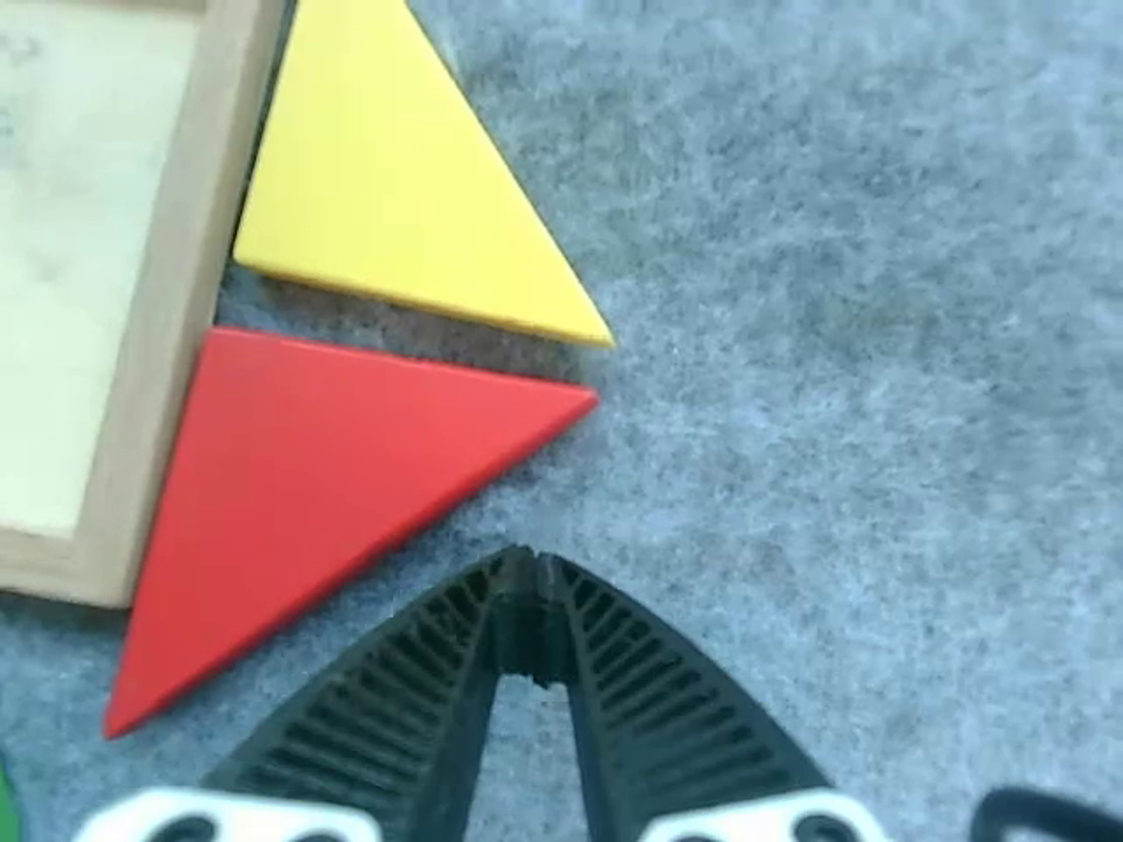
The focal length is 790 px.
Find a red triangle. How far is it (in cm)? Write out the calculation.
Position in the image: (321, 451)
Opposite edges: (202, 350), (355, 571)
Size in pixels = √((355 − 202)² + (571 − 350)²) = 269 px
Real size ≈ 4.5 cm
Distance from the camera = focal length × real size / size in pixels = 790 × 4.5 / 269 = 13.2 cm
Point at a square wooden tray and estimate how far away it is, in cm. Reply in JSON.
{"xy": [127, 144], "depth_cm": 14.5}
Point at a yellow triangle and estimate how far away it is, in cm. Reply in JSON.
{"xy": [383, 193], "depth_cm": 13.6}
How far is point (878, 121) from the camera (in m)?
0.144
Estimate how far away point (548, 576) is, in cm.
11.7
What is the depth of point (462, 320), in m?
0.142
